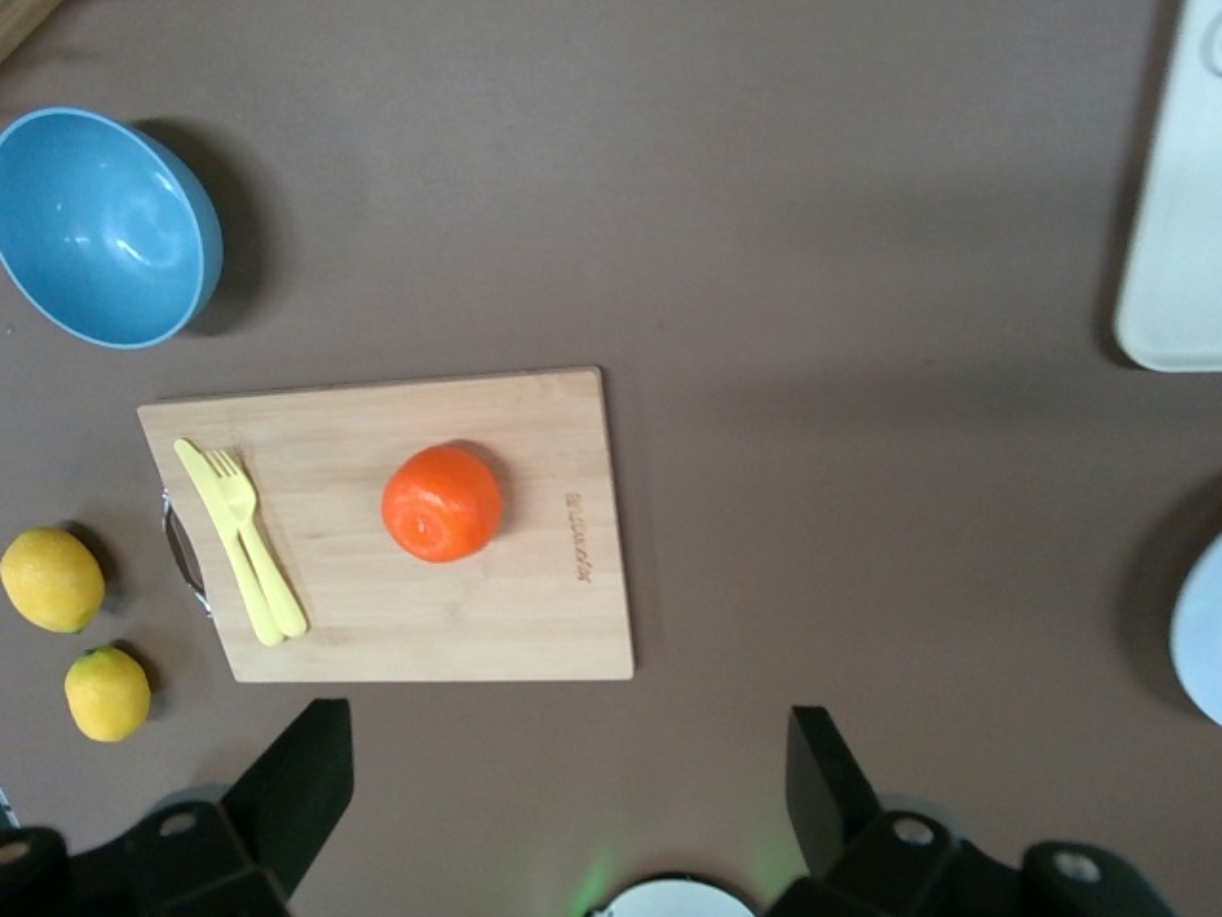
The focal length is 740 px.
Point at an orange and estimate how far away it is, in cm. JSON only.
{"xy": [443, 505], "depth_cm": 45.3}
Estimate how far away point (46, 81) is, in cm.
45.3
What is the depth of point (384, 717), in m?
0.617
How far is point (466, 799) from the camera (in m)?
0.642
